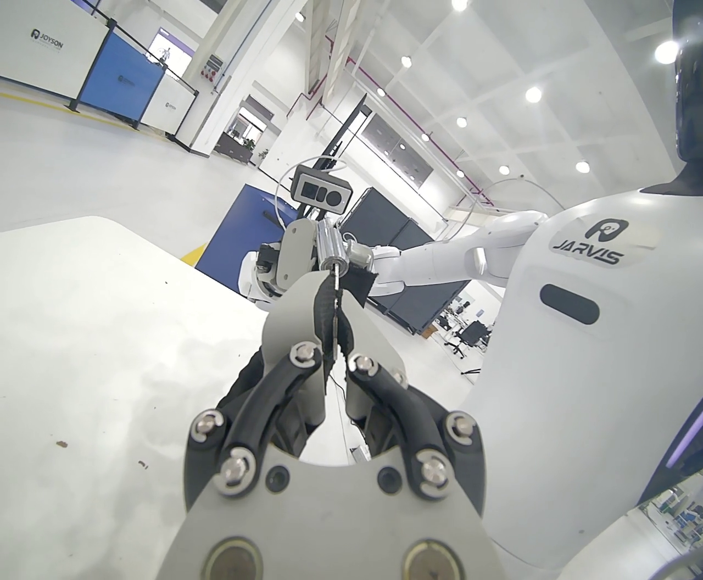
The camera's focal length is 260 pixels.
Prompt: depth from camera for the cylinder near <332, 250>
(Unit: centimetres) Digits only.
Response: 17.2

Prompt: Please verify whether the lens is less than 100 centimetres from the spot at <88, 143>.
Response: no

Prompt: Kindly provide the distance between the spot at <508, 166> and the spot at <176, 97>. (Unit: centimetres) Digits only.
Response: 627.1

